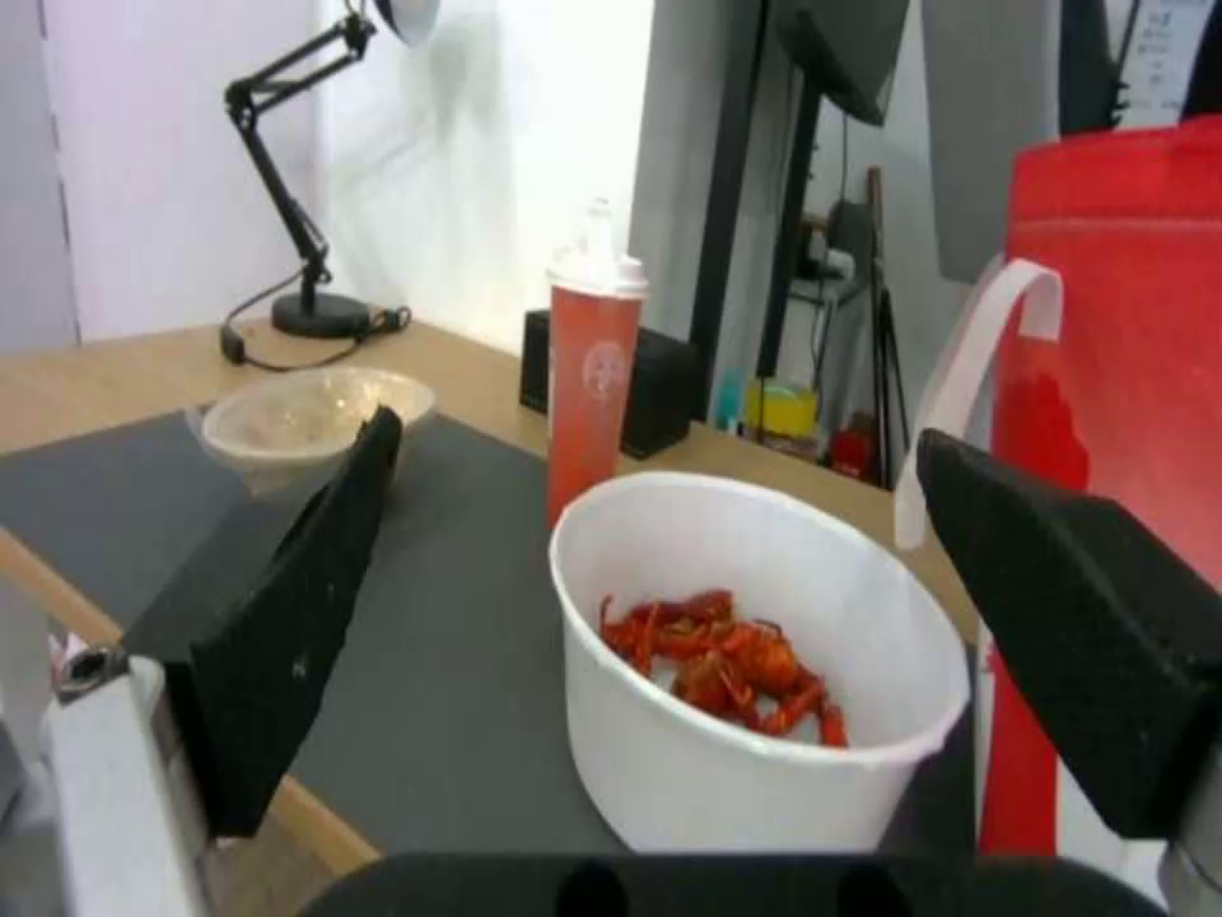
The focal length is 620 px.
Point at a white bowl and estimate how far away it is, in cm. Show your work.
Pixel: (281, 428)
Opposite edges: (203, 446), (434, 400)
Size in pixels = √((434 - 203)² + (446 - 400)²) = 236 px
True size ≈ 19.3 cm
Depth = focal length · true size / size in pixels = 620 · 19.3 / 236 = 50.7 cm
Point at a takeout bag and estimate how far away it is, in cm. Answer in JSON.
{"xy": [1109, 352], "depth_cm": 22.4}
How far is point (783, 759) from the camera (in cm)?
25.6
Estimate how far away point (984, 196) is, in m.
1.500
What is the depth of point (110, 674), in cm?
6.6
